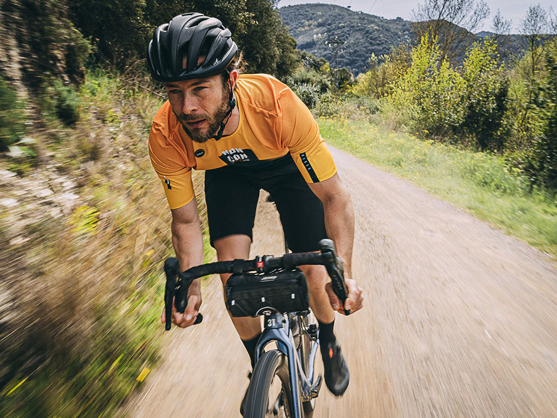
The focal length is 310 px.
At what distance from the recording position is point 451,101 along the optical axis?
1569 centimetres

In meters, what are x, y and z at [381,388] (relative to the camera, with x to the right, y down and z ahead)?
(0.73, 1.27, 2.21)

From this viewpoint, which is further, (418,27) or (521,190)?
(418,27)

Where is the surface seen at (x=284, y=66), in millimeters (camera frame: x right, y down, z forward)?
(519, -13675, 29872)

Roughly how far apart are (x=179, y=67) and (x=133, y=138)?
488 centimetres

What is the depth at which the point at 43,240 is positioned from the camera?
99.2 inches

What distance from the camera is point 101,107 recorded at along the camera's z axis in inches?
229

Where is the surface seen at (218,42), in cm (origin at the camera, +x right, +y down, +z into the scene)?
(-32, -88, 163)

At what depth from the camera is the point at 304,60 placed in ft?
212

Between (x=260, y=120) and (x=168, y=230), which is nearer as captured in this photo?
(x=260, y=120)

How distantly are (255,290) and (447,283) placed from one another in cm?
301

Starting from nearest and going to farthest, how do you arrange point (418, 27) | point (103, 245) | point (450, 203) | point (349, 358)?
point (349, 358), point (103, 245), point (450, 203), point (418, 27)

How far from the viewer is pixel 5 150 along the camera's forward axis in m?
3.34

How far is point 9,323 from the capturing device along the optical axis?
1928 millimetres

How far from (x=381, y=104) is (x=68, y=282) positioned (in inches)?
1083

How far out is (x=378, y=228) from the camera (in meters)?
5.02

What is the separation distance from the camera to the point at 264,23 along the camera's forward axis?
19.7m

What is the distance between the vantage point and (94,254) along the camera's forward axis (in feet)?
9.02

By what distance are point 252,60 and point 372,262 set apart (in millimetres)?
19455

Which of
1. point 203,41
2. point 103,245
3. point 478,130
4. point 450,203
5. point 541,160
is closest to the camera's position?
point 203,41

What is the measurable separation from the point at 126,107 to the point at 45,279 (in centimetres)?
559

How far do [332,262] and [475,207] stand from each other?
5788 mm
